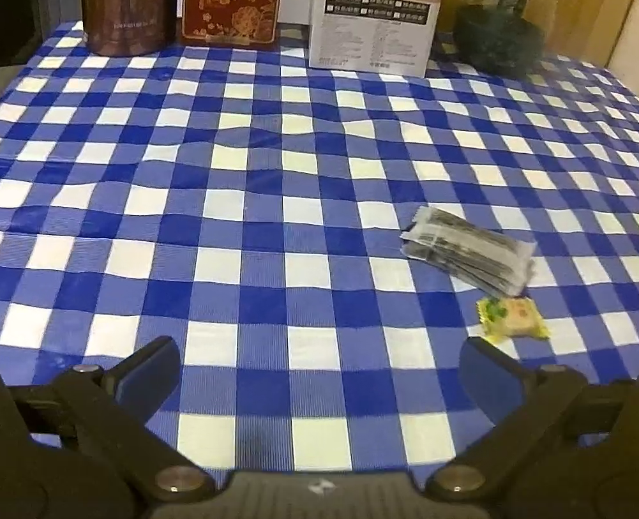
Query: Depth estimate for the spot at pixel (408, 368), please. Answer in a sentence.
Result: From the viewpoint of this photo, the spot at pixel (408, 368) is 262 millimeters away.
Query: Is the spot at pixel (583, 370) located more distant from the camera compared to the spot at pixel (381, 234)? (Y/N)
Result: N
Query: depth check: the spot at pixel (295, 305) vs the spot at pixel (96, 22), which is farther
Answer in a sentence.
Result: Between the spot at pixel (295, 305) and the spot at pixel (96, 22), the more distant from the lens is the spot at pixel (96, 22).
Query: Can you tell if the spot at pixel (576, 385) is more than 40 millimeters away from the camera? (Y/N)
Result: Y
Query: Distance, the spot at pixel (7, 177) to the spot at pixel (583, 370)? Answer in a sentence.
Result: The distance of the spot at pixel (7, 177) from the spot at pixel (583, 370) is about 438 millimeters.
